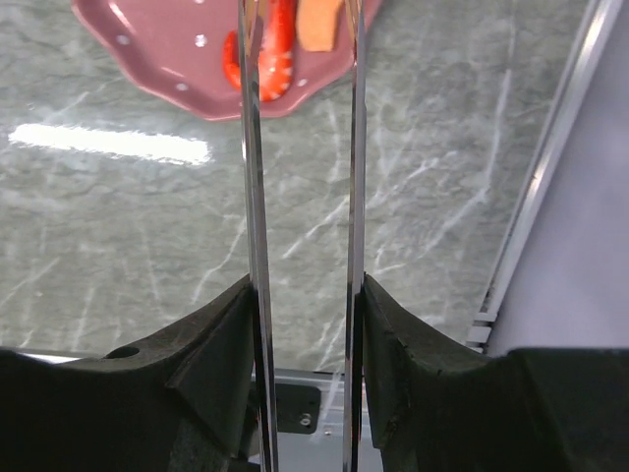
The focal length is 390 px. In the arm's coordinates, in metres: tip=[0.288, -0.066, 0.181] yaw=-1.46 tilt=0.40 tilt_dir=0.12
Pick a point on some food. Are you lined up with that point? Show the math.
Food: at (315, 24)
Spot straight below the gripper: (318, 157)
Offset right in the image ≈ -0.001 m
Offset up in the image ≈ 0.093 m
Image right, in the arm's axes = (cos(yaw), sin(yaw)) = (cos(-1.46), sin(-1.46)) = (0.111, -0.994)
Image up, in the arm's axes = (-sin(yaw), cos(yaw)) = (0.994, 0.111)
Move = offset right * image right + offset up * image up = -0.001 * (0.111, -0.994) + 0.093 * (0.994, 0.111) = (0.092, 0.011) m
Goal = tip + move = (0.288, -0.066) + (0.092, 0.011) = (0.380, -0.055) m
Distance to move = sqrt(0.092^2 + 0.011^2) = 0.093 m
Lined up (within 0.02 m)? 0.093 >= 0.02, so no
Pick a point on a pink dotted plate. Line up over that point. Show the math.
Pink dotted plate: at (164, 43)
Spot straight below the gripper: (318, 157)
Offset right in the image ≈ -0.103 m
Offset up in the image ≈ 0.082 m
Image right, in the arm's axes = (cos(yaw), sin(yaw)) = (cos(-1.46), sin(-1.46)) = (0.111, -0.994)
Image up, in the arm's axes = (-sin(yaw), cos(yaw)) = (0.994, 0.111)
Move = offset right * image right + offset up * image up = -0.103 * (0.111, -0.994) + 0.082 * (0.994, 0.111) = (0.070, 0.111) m
Goal = tip + move = (0.288, -0.066) + (0.070, 0.111) = (0.358, 0.045) m
Distance to move = sqrt(0.070^2 + 0.111^2) = 0.131 m
Already lined up (within 0.02 m)? 0.131 >= 0.02, so no
